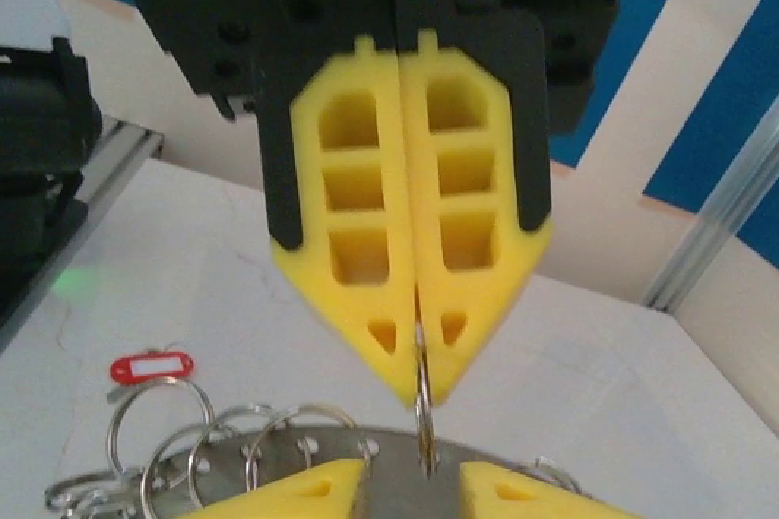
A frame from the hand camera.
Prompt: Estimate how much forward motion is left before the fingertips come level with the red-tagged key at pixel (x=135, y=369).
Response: 8.6 inches.

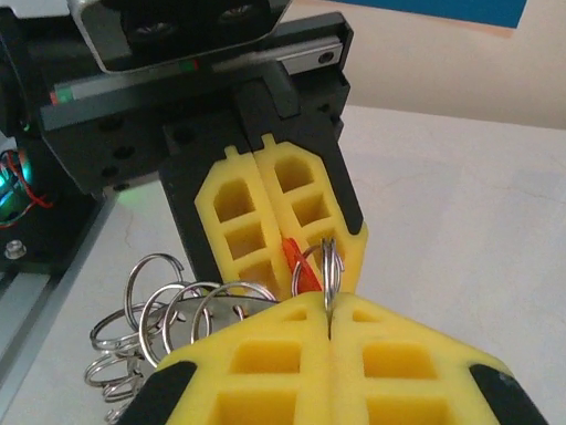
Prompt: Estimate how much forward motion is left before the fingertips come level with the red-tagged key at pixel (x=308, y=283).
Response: 0.8 inches.

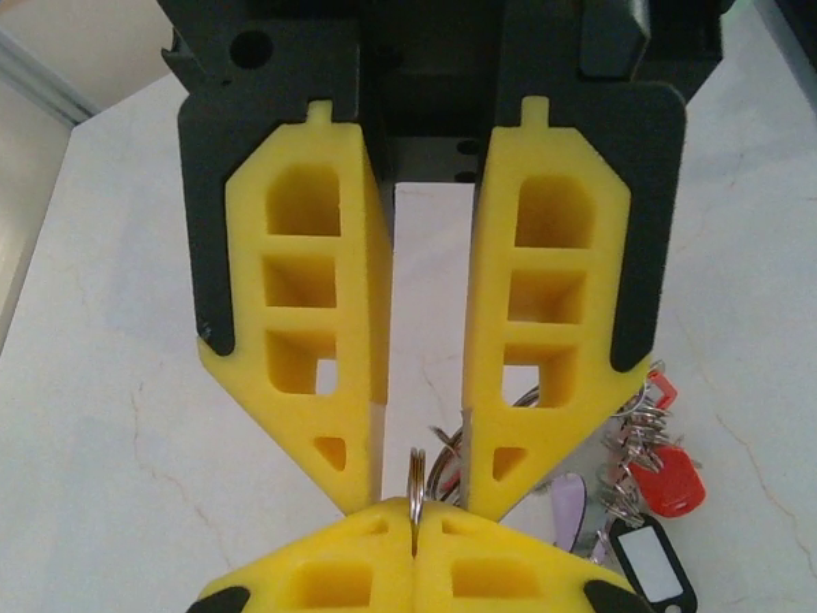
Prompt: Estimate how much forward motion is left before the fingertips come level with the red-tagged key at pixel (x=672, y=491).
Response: 4.1 inches.

